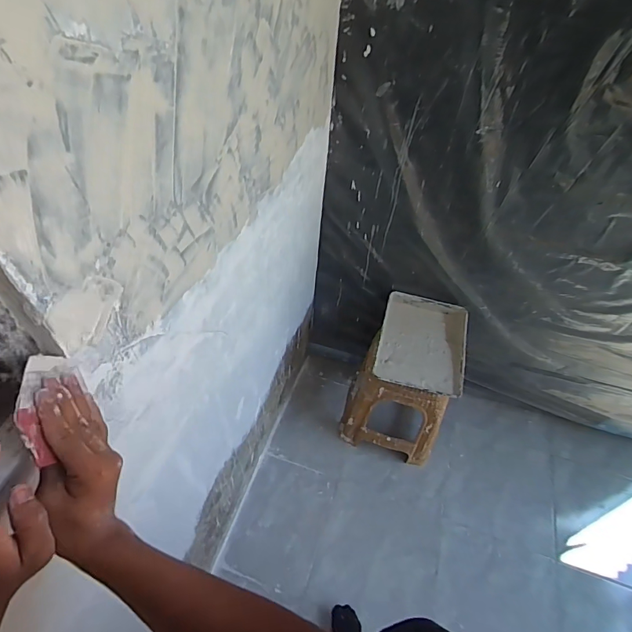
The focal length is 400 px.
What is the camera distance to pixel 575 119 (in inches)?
33.71

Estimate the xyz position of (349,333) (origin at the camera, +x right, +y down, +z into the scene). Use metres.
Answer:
(0.136, 0.068, 1.587)

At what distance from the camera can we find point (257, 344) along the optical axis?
1007mm

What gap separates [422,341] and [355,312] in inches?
11.92

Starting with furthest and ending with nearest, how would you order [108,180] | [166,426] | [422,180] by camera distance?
[422,180] > [166,426] > [108,180]

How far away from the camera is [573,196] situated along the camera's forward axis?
0.976 metres

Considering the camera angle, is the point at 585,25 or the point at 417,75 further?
the point at 417,75

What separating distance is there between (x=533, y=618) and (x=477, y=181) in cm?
133.8

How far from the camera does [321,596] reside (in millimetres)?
1256

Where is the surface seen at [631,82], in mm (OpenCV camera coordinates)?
(627, -466, 789)

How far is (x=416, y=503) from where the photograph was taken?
1.404m

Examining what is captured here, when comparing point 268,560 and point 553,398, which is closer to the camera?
point 268,560

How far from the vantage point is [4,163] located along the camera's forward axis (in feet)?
0.941

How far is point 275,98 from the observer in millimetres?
682

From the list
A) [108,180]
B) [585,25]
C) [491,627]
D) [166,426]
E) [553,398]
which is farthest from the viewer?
[553,398]

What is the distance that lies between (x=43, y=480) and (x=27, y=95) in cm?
31.4

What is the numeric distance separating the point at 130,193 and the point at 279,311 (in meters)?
0.706

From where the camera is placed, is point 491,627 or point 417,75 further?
point 491,627

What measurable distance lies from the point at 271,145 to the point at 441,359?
2.841 ft

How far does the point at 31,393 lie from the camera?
1.122 ft

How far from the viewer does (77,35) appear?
313mm

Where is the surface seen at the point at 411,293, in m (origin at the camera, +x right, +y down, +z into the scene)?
(0.329, -0.079, 1.359)

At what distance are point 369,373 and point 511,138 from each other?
29.75 inches
